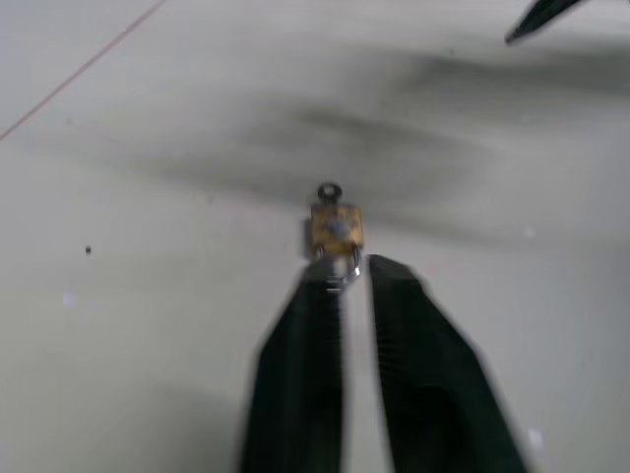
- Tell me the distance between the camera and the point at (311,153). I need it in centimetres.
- 21.4 cm
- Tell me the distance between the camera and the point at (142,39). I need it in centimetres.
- 28.4 cm
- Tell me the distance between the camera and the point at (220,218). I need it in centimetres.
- 18.7 cm
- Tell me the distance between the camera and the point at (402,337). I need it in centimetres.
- 6.9 cm
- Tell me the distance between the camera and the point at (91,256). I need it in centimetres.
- 17.2 cm
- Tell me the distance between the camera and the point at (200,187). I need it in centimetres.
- 19.7 cm
